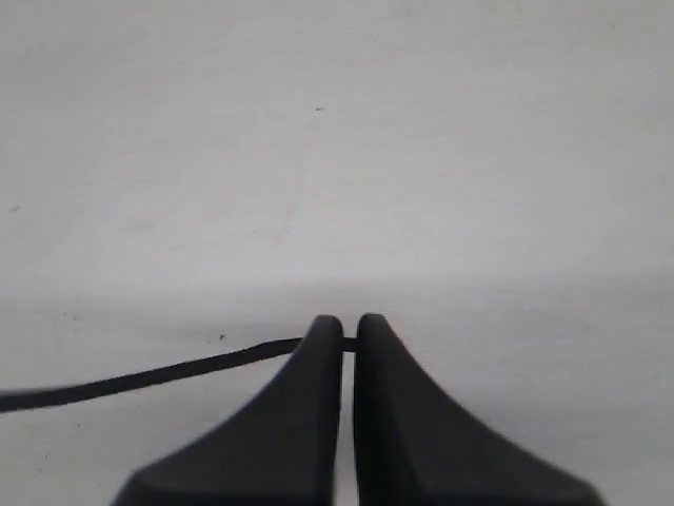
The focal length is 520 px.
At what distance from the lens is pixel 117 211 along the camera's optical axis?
26.2 cm

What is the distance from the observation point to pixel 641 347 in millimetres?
253

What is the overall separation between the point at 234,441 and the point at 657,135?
0.28 metres

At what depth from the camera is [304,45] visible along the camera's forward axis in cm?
27.1

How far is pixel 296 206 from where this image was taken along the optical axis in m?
0.26

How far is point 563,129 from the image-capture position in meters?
0.27

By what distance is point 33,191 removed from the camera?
0.26 meters

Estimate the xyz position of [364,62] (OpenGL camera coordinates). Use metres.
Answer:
(0.015, 0.088, -0.270)

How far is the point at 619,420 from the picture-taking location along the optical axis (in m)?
0.25

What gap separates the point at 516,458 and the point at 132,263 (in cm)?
23.1

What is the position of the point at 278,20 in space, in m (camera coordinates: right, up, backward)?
(-0.030, 0.111, -0.273)

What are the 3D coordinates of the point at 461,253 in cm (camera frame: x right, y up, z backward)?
(6.3, -1.0, -25.8)

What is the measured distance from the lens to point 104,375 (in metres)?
0.25

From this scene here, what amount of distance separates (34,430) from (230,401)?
9.4 cm

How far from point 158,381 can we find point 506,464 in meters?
0.22

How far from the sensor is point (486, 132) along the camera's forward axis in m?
0.27

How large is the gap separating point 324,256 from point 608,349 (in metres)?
0.14

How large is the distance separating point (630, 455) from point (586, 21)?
0.22 metres
